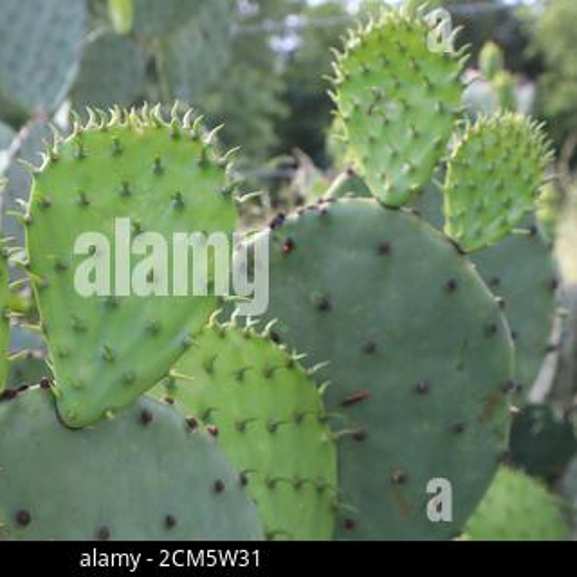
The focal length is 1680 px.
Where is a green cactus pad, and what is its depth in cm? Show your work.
Position in the image: (397, 361)
Endpoints: (343, 202), (451, 534)
Size in pixels = √((451 − 343)² + (534 − 202)²) = 349 px
Actual size ≈ 19.1 cm
Depth = focal length × actual size / size in pixels = 1680 × 19.1 / 349 = 91.9 cm
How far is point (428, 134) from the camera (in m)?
0.92
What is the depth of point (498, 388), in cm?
92.8
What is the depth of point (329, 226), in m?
0.92
